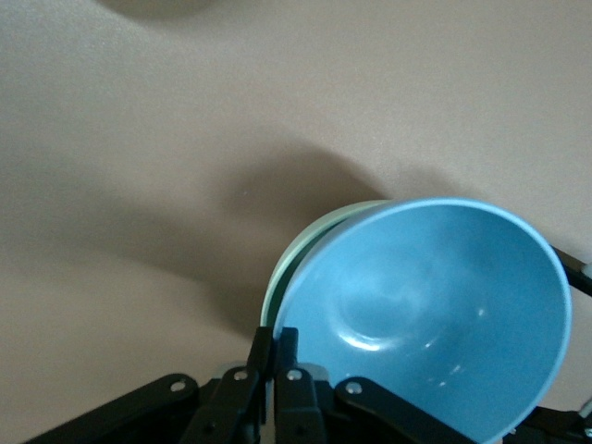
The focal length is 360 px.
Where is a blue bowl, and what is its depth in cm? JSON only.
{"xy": [437, 300], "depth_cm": 19.7}
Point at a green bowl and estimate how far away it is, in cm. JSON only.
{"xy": [311, 235], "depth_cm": 19.2}
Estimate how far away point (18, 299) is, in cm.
21.4
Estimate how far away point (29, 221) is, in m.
0.202
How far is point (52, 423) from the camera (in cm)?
24.2
